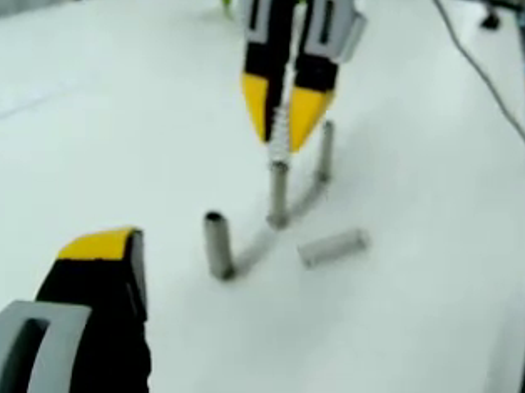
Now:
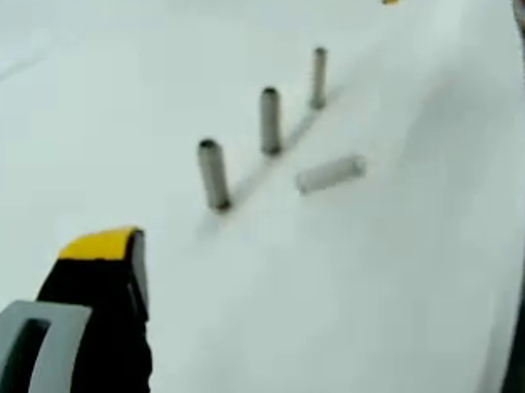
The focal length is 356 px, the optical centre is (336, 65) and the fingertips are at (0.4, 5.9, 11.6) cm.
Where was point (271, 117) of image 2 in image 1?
[278, 190]
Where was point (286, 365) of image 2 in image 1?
out of view
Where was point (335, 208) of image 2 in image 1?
[339, 282]
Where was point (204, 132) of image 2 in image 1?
[209, 203]
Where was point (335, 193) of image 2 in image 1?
[340, 267]
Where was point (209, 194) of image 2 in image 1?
[214, 264]
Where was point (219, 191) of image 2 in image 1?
[224, 261]
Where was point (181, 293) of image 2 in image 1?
[183, 351]
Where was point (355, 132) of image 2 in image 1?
[360, 206]
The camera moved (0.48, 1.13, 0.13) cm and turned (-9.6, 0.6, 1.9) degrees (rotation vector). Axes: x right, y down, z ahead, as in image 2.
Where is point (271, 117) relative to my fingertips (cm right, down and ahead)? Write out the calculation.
Match in image 1: (278, 190)
Lens distortion: too large to triangulate
Depth by eye ≈ 25.3 cm
Right of the camera = (x - centre x) × depth / focal length = (271 - 336) × 25.3 / 356 = -4.6 cm
Down from the camera = (y - centre y) × depth / focal length = (117 - 65) × 25.3 / 356 = 3.7 cm
From the fingertips = (right, down, depth) - fingertips = (-4.6, 3.7, 25.3) - (0.4, 5.9, 11.6) = (-5.0, -2.2, 13.7) cm
If I closed now, would that point be between the fingertips? no
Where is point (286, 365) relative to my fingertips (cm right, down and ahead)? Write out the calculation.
Match in image 1: out of view, so can't triangulate
Depth by eye ≈ 13.2 cm
Right of the camera ≈ -2.6 cm
Down from the camera ≈ 15.3 cm
From the fingertips = (right, down, depth) - fingertips = (-2.6, 15.3, 13.2) - (0.4, 5.9, 11.6) = (-3.0, 9.4, 1.6) cm
If I closed now, would that point be between the fingertips? no
